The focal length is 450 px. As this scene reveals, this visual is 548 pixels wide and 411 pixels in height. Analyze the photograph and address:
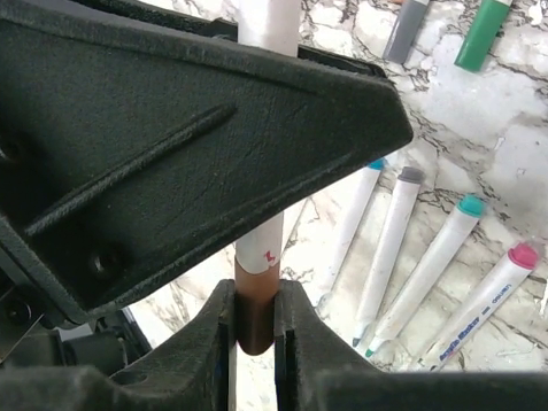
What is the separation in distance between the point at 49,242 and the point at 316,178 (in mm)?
55

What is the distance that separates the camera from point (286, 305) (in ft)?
0.373

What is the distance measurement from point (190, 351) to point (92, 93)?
52 mm

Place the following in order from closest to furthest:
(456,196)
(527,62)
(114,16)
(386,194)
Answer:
1. (114,16)
2. (527,62)
3. (456,196)
4. (386,194)

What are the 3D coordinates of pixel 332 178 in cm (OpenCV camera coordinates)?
(1.2, -0.6, 9.5)

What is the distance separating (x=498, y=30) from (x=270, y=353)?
253 mm

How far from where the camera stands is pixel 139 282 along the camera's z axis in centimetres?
9.6

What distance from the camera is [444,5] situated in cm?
23.1

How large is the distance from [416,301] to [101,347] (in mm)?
366

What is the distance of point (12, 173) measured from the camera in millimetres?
88

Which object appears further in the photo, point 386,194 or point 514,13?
point 386,194

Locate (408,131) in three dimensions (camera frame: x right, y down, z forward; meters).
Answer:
(0.028, -0.015, 0.093)

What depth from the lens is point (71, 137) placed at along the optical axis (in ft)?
0.296

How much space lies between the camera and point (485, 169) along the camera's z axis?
0.714 ft

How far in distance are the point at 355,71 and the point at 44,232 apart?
0.076 meters

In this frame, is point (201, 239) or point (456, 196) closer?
point (201, 239)

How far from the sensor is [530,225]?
0.666 feet

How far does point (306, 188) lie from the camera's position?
0.095 m

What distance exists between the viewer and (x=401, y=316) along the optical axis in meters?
0.245

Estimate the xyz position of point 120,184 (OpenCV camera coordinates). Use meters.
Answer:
(-0.031, -0.004, 0.093)

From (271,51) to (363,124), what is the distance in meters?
0.023

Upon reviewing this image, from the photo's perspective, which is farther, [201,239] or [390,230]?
[390,230]

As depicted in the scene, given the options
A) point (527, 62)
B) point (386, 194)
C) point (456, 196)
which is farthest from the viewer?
point (386, 194)
